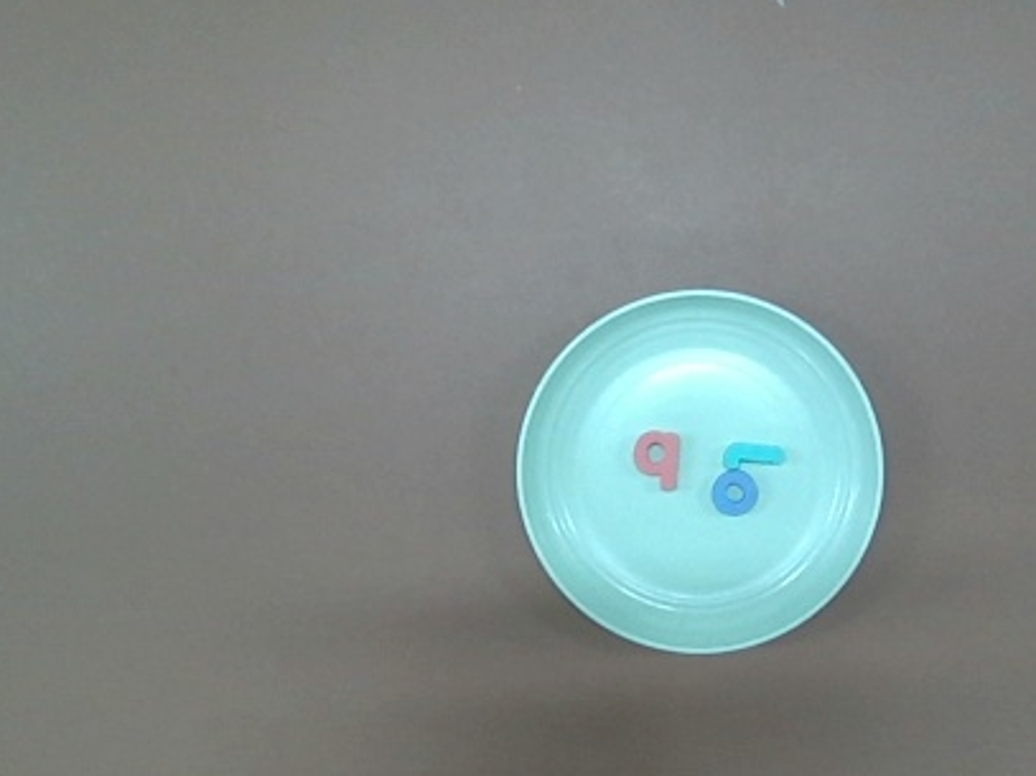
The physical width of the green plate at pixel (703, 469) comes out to 19.7 centimeters.
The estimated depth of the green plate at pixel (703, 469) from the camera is 55.1 centimeters.
